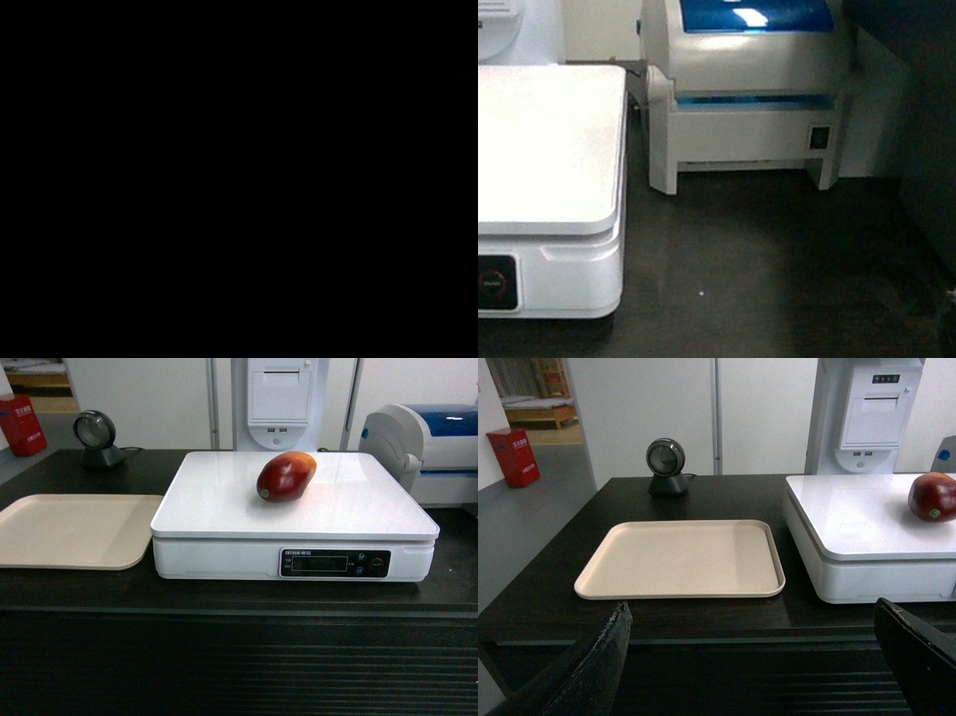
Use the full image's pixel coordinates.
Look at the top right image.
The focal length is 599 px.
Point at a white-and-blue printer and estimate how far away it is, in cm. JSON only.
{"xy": [744, 78], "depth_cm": 49.1}
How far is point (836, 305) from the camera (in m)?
0.425
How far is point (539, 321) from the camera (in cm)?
40.6
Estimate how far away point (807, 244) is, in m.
0.486
